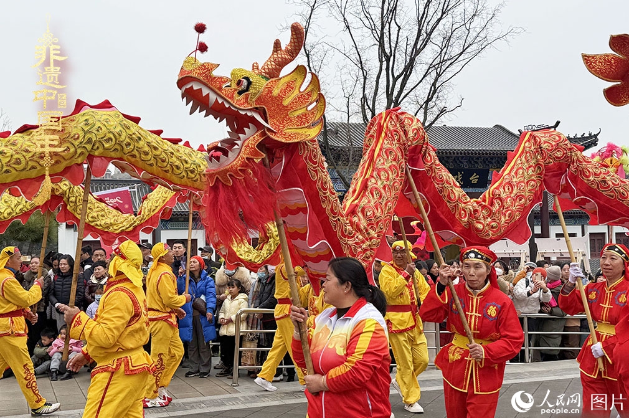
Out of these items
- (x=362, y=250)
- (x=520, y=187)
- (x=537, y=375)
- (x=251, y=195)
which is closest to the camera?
(x=251, y=195)

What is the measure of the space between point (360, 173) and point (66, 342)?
8.04 feet

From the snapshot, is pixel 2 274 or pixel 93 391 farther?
pixel 2 274

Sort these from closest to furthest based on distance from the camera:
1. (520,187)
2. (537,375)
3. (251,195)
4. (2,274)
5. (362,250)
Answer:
(251,195) < (362,250) < (520,187) < (2,274) < (537,375)

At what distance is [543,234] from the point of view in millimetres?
18078

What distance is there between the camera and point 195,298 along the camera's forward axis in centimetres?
806

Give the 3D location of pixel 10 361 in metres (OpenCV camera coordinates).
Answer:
(-3.05, 1.54, 5.96)

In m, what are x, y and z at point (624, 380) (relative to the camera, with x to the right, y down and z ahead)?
(2.32, 1.28, 4.42)

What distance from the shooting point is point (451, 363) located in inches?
167

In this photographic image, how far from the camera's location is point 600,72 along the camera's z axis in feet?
16.5

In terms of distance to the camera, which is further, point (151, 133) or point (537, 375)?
point (537, 375)

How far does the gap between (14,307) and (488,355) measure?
4.68 meters

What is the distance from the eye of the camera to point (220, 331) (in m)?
8.00

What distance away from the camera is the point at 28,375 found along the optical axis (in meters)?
5.91

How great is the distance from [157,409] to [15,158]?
3.40 meters

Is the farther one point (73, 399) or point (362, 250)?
point (73, 399)

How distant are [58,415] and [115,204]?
304 cm

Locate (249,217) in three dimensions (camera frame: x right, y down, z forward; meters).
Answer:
(-0.39, 0.05, 3.51)

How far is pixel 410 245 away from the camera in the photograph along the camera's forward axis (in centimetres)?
585

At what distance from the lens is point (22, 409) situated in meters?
6.33

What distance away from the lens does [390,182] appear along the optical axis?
4457 mm

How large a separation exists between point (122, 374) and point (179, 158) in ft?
5.51

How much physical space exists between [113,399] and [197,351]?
407 centimetres
